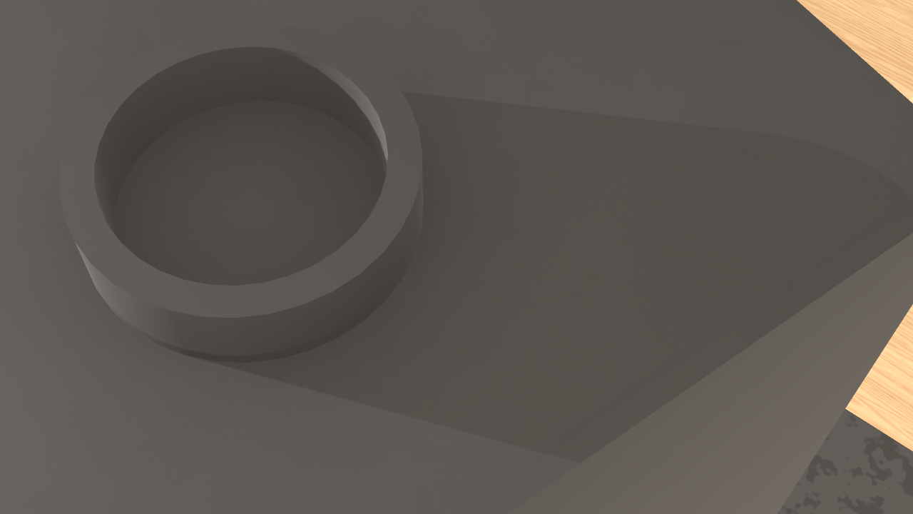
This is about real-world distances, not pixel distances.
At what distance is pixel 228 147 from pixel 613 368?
0.126 metres

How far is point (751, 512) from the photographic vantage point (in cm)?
54.9

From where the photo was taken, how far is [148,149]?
36.6 centimetres

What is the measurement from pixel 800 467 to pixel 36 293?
0.334 metres

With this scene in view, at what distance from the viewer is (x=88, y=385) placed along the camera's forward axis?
0.328 meters

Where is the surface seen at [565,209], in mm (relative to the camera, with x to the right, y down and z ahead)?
(30, -13, 357)

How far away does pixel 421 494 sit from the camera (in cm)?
31.4

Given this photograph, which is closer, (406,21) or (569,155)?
(569,155)

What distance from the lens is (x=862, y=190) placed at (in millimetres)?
362

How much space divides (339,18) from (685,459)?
0.557 feet

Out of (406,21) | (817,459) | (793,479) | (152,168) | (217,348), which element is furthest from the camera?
(817,459)

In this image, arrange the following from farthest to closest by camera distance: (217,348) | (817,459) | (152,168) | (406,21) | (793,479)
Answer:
(817,459), (793,479), (406,21), (152,168), (217,348)

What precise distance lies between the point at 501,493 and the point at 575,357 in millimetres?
42

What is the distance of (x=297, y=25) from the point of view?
39.1 centimetres

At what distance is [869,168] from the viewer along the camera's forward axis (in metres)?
0.366

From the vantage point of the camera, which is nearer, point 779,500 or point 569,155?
point 569,155

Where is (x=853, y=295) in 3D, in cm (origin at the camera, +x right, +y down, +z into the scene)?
(11.3, 1.1, 36.6)

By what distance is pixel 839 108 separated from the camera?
37.7 cm

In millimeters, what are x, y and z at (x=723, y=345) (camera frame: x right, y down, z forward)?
(70, 23, 335)

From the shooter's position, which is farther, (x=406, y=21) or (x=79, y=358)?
(x=406, y=21)

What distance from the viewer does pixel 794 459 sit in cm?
51.5

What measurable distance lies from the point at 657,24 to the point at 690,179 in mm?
57

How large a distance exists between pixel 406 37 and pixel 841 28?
55.13 inches
